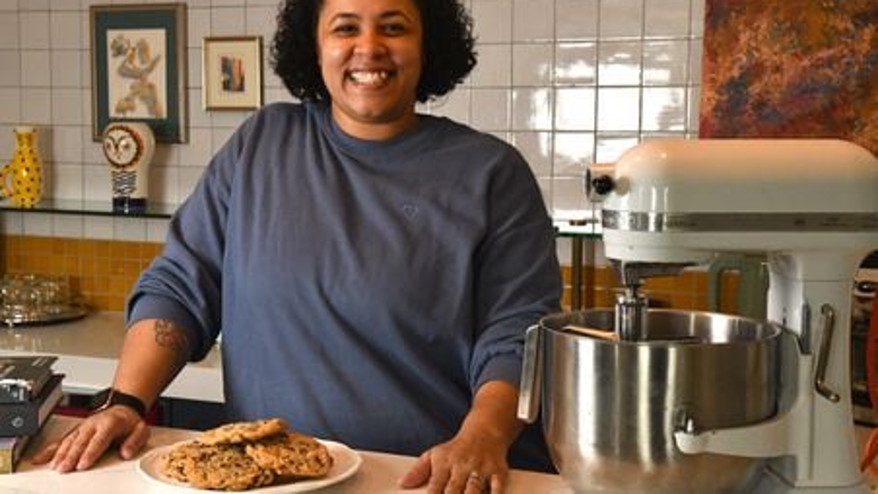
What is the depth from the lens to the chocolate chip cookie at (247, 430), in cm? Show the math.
Edge pixels: (195, 439), (287, 425)
True size across the line of sight ≈ 9.8 cm
Size in the image = √((287 − 195)² + (439 − 425)²) = 93 px
Focal length ≈ 1100 px
Depth = focal length × true size / size in the image = 1100 × 9.8 / 93 = 115.9 cm
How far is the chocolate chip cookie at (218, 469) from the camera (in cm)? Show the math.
Edge pixels: (160, 466), (275, 476)
True size across the line of sight ≈ 11.8 cm
Size in the image = √((275 − 160)² + (476 − 466)²) = 115 px
Depth = focal length × true size / size in the image = 1100 × 11.8 / 115 = 112.9 cm
